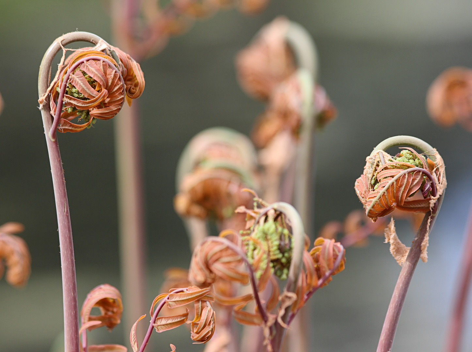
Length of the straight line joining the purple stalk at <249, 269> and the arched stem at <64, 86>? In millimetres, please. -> 88 mm
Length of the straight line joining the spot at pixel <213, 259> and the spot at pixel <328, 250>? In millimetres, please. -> 46 mm
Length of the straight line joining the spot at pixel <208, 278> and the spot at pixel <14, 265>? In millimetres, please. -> 97 mm
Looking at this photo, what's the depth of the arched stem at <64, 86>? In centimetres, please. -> 24.7 cm
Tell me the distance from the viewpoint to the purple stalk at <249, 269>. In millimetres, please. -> 269 mm
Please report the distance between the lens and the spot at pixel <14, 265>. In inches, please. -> 13.6 in
